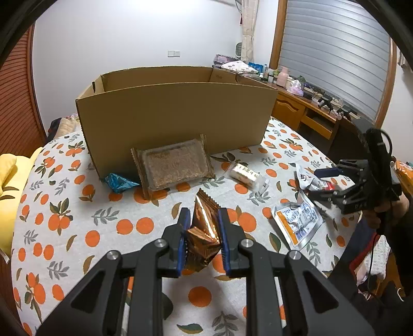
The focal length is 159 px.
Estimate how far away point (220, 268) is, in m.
0.13
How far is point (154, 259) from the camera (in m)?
0.06
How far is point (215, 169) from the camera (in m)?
0.24
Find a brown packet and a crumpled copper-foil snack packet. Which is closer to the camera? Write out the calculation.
Brown packet: at (174, 164), depth ≈ 19.8 cm
Crumpled copper-foil snack packet: at (204, 232), depth ≈ 9.6 cm
Depths: 9.6 < 19.8
Closer to the camera: crumpled copper-foil snack packet
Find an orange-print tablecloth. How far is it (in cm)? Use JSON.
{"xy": [77, 220], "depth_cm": 14.2}
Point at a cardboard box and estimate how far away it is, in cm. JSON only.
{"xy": [176, 114], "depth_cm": 18.2}
